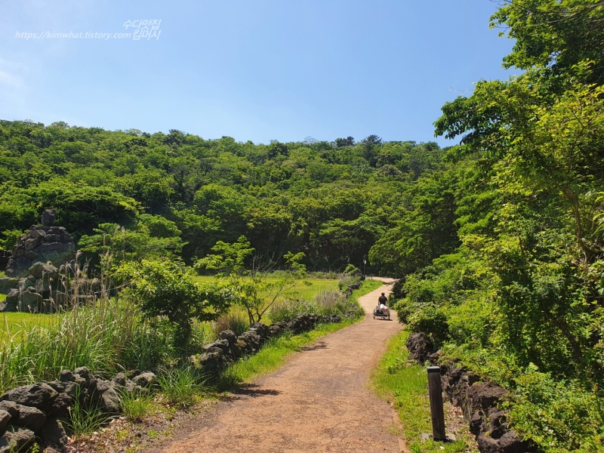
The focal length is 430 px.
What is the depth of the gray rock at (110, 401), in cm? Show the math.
Endpoints: (111, 388), (111, 412)
Actual size ≈ 33.2 cm
Size in pixels = 412 - 388 = 24 px
Depth = focal length × actual size / size in pixels = 430 × 33.2 / 24 = 594.8 cm
